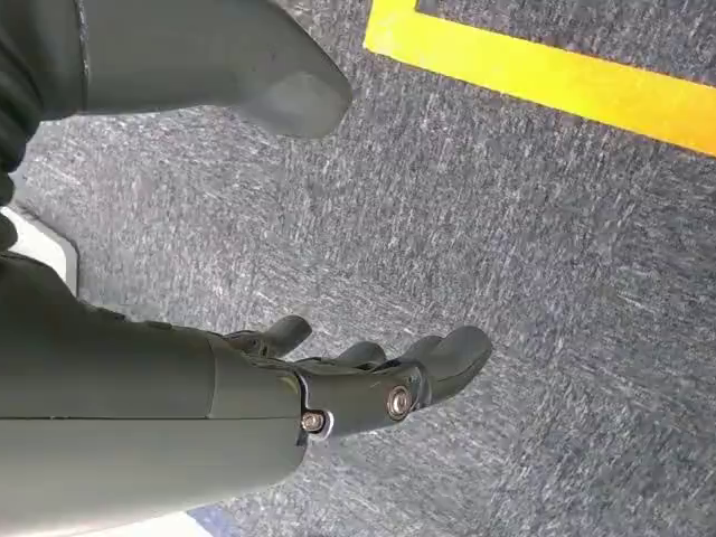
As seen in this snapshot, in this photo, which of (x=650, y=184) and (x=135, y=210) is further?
(x=135, y=210)

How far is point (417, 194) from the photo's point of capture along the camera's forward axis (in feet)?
1.961

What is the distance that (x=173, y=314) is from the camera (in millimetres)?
909

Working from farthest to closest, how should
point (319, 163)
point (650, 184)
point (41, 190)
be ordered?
1. point (41, 190)
2. point (319, 163)
3. point (650, 184)

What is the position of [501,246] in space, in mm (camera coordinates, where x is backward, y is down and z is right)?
(-564, -25, 167)

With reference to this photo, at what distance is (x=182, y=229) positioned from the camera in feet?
2.718

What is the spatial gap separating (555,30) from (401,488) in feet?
2.171

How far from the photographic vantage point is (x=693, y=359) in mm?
501

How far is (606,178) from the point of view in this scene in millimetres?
490

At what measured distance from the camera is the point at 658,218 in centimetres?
47.9

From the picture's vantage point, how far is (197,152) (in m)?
0.763

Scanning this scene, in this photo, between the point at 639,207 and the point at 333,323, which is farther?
the point at 333,323

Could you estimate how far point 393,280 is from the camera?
25.60 inches

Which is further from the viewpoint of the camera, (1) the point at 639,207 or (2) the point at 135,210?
(2) the point at 135,210

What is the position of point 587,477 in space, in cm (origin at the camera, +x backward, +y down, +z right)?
(-59.8, 26.1, 28.7)

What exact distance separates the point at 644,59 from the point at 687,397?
0.351 metres

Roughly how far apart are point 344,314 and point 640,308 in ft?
1.240

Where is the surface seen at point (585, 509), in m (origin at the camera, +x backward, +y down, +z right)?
(-0.613, 0.309, 0.291)

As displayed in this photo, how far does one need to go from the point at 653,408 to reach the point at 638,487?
110 millimetres

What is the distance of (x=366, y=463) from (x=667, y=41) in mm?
684

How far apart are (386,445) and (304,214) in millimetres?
378

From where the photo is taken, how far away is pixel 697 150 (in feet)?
1.467

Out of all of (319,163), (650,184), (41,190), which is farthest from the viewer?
(41,190)
